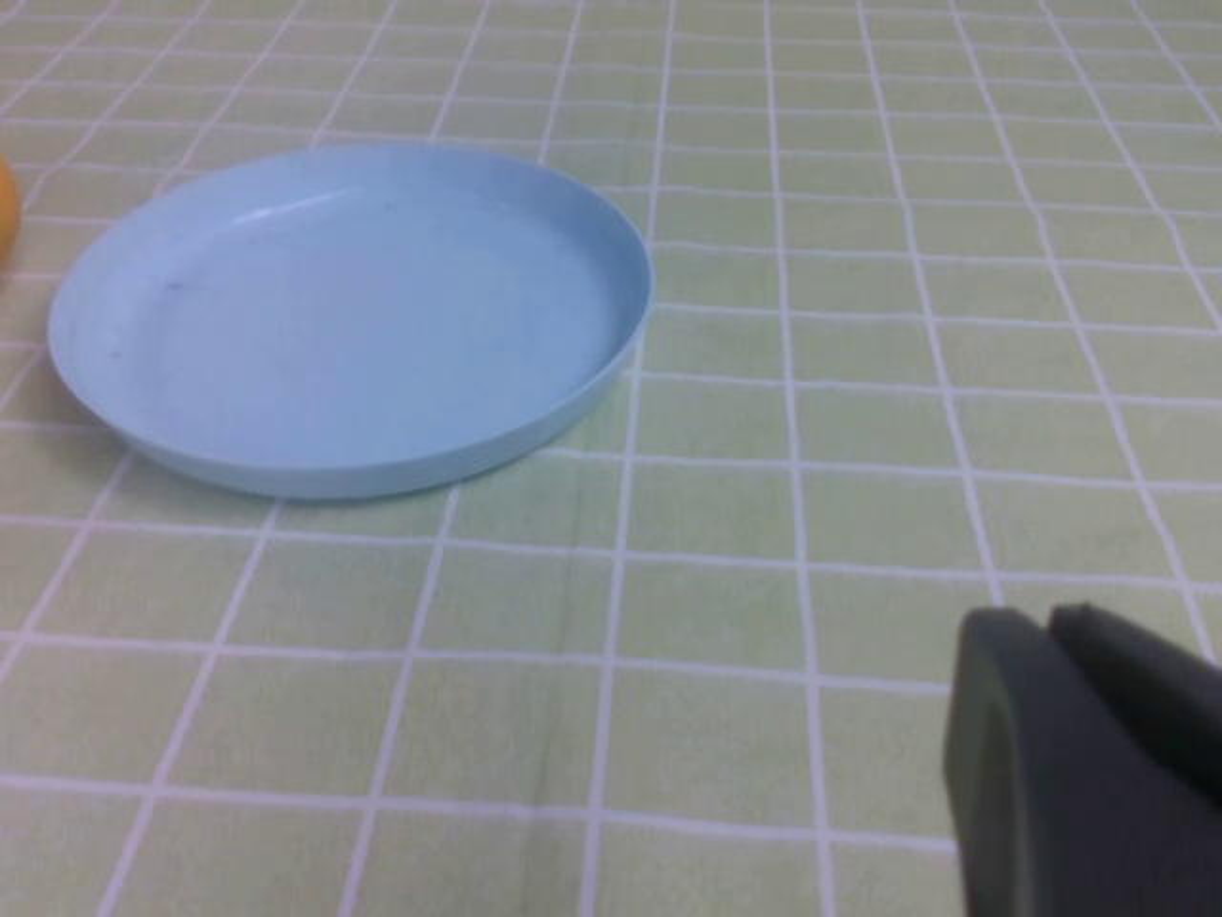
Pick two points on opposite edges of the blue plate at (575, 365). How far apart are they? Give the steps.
Physical span ≈ 17.8 cm
Edges: (51, 352), (649, 293)
Span in pixels = √((649 − 51)² + (352 − 293)²) = 601 px
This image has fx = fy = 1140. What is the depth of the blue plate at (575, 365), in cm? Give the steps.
Depth = focal length × physical span ÷ span in pixels = 1140 × 17.8 ÷ 601 = 33.8 cm
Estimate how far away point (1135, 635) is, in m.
0.106
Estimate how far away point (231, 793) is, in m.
0.251
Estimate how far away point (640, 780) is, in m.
0.255
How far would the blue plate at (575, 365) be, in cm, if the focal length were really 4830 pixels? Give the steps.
Depth = focal length × physical span ÷ span in pixels = 4830 × 17.8 ÷ 601 = 143.1 cm
